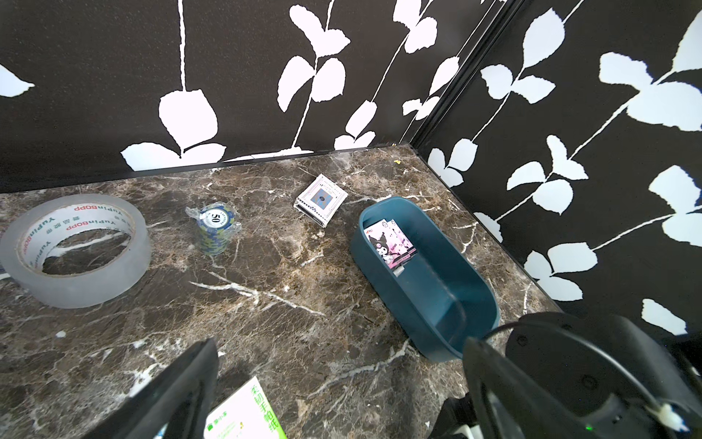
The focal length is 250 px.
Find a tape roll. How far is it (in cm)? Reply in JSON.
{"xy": [83, 291], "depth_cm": 22.5}
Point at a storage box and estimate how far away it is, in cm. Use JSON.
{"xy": [448, 304], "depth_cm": 43.9}
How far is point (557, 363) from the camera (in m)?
0.148
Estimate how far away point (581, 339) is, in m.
0.143
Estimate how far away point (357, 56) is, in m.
0.453
